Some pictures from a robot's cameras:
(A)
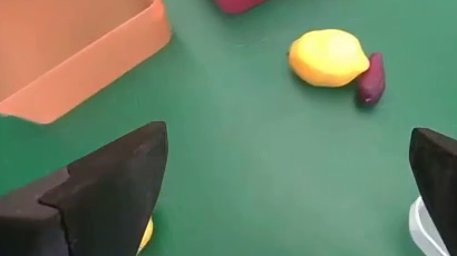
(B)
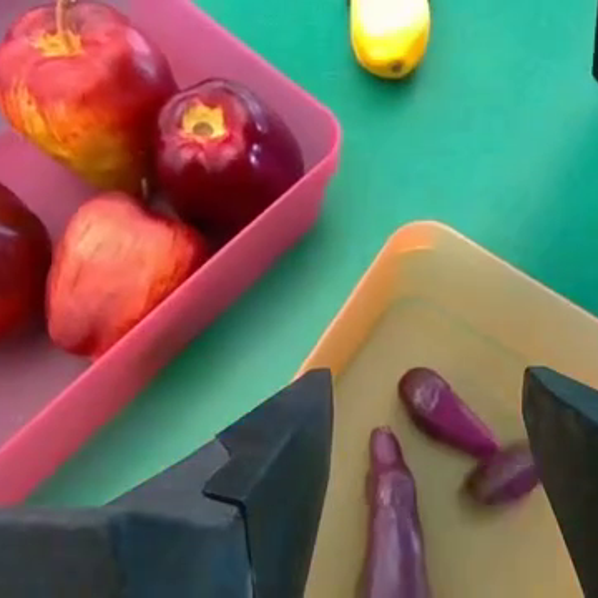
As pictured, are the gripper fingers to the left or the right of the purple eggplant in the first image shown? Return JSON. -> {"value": "left"}
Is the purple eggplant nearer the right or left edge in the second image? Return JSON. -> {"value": "right"}
